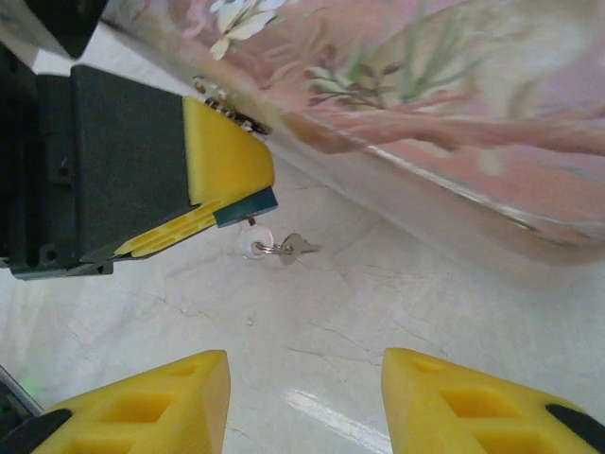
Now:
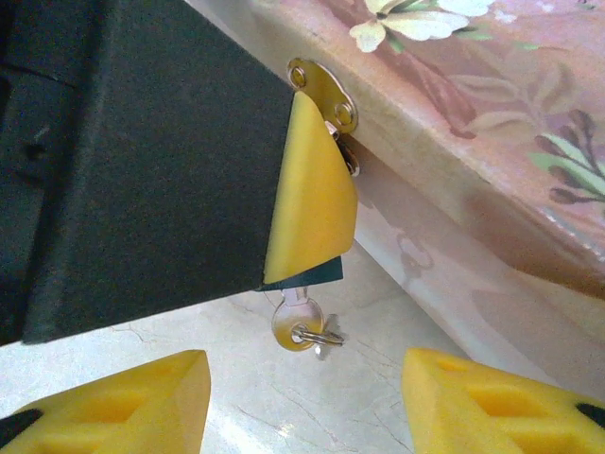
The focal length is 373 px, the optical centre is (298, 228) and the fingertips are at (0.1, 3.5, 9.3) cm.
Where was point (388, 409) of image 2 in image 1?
[402, 311]
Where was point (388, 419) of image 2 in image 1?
[404, 320]
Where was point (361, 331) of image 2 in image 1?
[366, 255]
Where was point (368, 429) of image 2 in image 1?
[390, 334]
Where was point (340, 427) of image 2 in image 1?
[368, 338]
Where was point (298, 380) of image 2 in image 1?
[327, 311]
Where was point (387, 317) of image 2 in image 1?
[381, 239]
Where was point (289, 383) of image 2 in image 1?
[321, 315]
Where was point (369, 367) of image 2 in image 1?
[379, 283]
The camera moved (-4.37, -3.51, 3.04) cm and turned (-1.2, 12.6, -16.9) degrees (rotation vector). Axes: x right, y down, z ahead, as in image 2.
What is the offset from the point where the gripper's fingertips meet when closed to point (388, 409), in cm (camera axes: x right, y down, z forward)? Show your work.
Match in image 1: (402, 311)
Lens distortion: small
Without the rotation = (402, 311) rotated by (1.2, -12.6, 16.9) degrees = (292, 315)
Disparity in x = 292 - 388 = -96 px
Pixels from centre = 292 - 298 = -6 px
Depth = (focal length · move right - pixels from centre · move ahead) / disparity = (373 · (-4.37) - (-6) · 3.04) / (-96) = (-1630.01 - (-18.24)) / (-96) = -1611.77 / (-96) = 16.8 cm
Right of the camera = (x - centre x) · depth / focal length = (388 - 298) · 16.8 / 373 = 4.1 cm
Down from the camera = (y - centre y) · depth / focal length = (409 - 228) · 16.8 / 373 = 8.2 cm
Offset = (right, down, depth) - fingertips = (4.1, 8.2, 16.8) - (0.1, 3.5, 9.3) = (4.0, 4.7, 7.5) cm
If I closed now, would that point be between the fingertips? no
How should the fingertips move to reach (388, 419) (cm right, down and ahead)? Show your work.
Match in image 1: (404, 320)
Lens distortion: small
Without the rotation = (404, 320) rotated by (1.2, -12.6, 16.9) degrees = (291, 323)
Disparity in x = 291 - 388 = -97 px
Pixels from centre = 291 - 298 = -7 px
Depth = (focal length · move right - pixels from centre · move ahead) / disparity = (373 · (-4.37) - (-7) · 3.04) / (-97) = (-1630.01 - (-21.28)) / (-97) = -1608.73 / (-97) = 16.6 cm
Right of the camera = (x - centre x) · depth / focal length = (388 - 298) · 16.6 / 373 = 4.0 cm
Down from the camera = (y - centre y) · depth / focal length = (419 - 228) · 16.6 / 373 = 8.5 cm
Offset = (right, down, depth) - fingertips = (4.0, 8.5, 16.6) - (0.1, 3.5, 9.3) = (3.9, 5.0, 7.3) cm
If I closed now, would that point be between the fingertips? no
